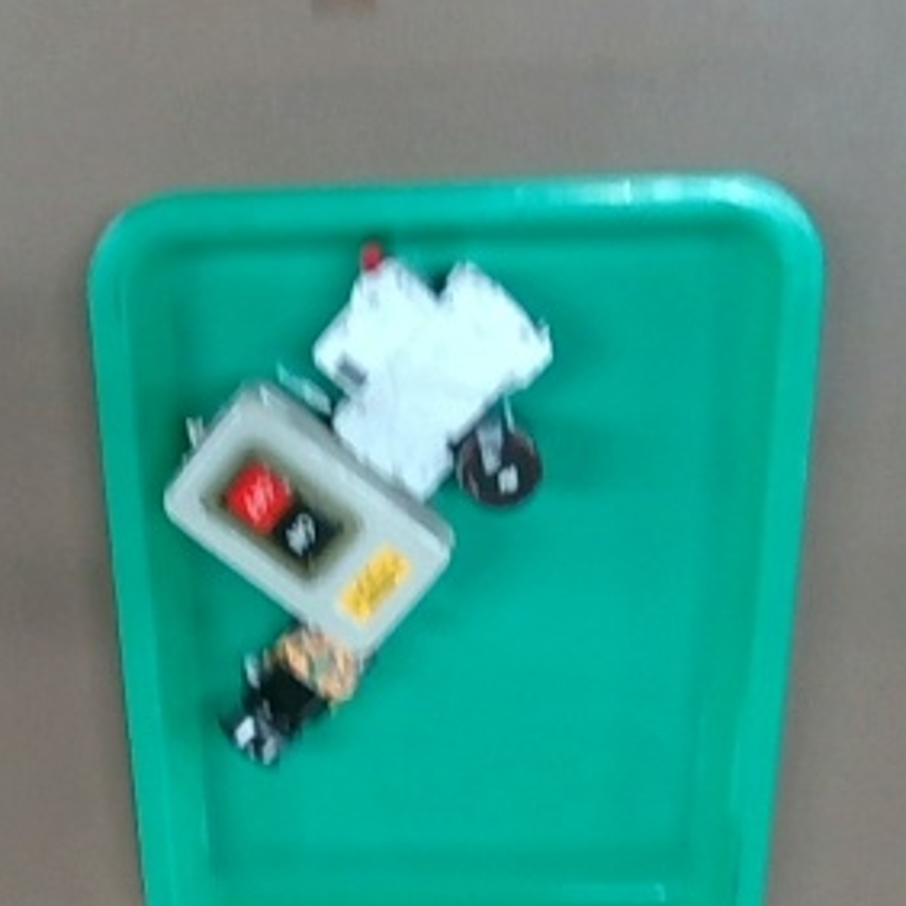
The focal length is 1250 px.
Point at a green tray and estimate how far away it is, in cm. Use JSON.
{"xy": [541, 791], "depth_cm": 54.2}
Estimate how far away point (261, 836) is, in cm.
56.0
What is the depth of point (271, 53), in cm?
44.8
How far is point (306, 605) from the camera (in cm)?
46.6
